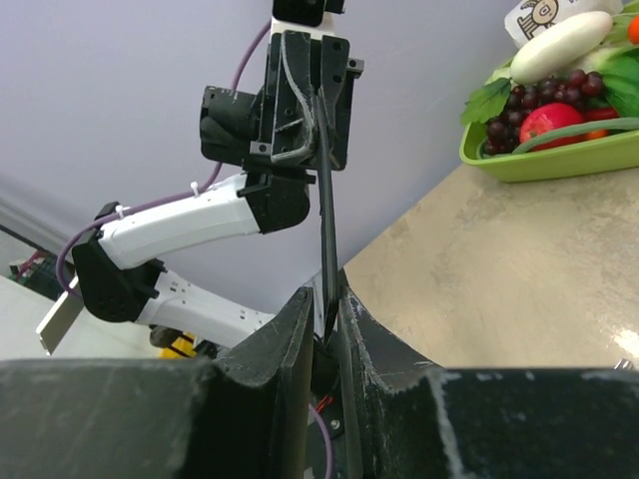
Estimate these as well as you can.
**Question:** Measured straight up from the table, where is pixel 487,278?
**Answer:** It's 0.0 centimeters up.

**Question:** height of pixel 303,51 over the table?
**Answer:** It's 41.4 centimeters up.

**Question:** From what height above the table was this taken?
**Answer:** It's 45.8 centimeters up.

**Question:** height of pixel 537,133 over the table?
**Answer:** Its height is 10.0 centimeters.

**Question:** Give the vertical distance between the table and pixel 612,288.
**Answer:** Its height is 0.0 centimeters.

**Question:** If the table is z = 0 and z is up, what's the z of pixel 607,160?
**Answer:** It's 3.5 centimeters up.

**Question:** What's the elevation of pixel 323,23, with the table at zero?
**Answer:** Its height is 41.1 centimeters.

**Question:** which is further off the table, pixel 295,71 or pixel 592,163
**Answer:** Pixel 295,71 is higher.

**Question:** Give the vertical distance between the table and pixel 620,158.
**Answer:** Its height is 3.6 centimeters.

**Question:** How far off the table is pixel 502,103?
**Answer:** It's 11.8 centimeters up.

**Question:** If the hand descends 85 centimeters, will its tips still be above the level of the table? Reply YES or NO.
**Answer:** NO

